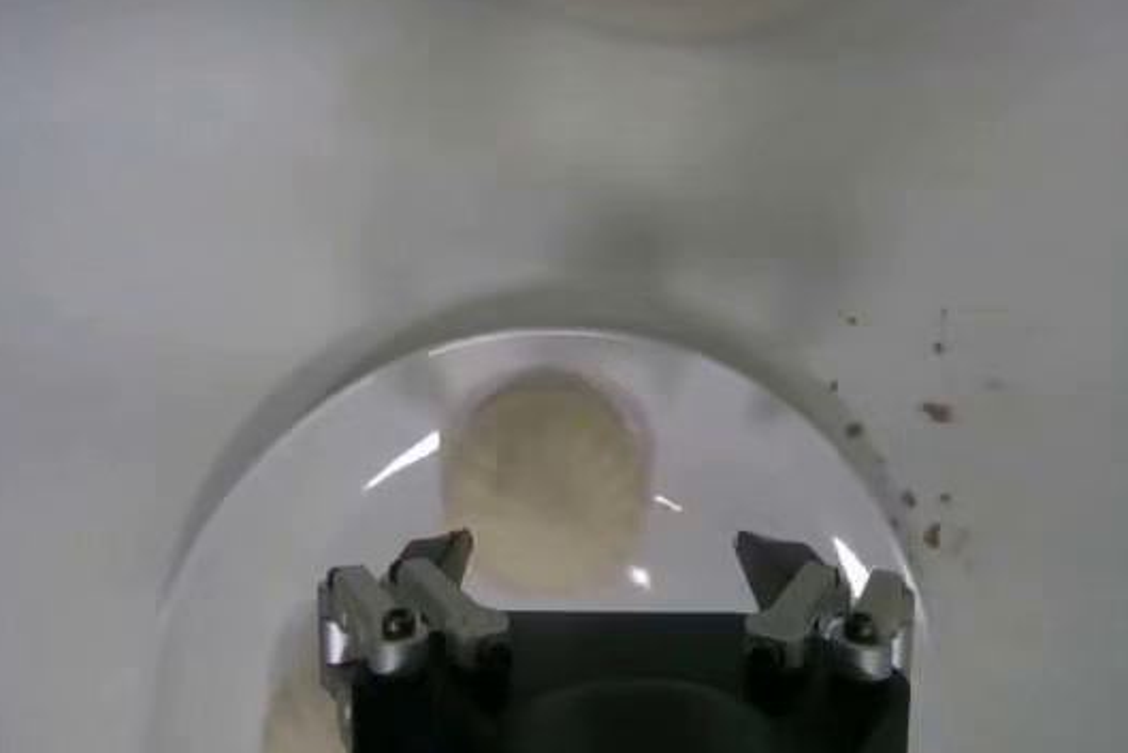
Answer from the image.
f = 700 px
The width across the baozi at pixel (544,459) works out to 8.4 centimeters.
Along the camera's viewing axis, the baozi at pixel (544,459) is 27.9 centimeters out.
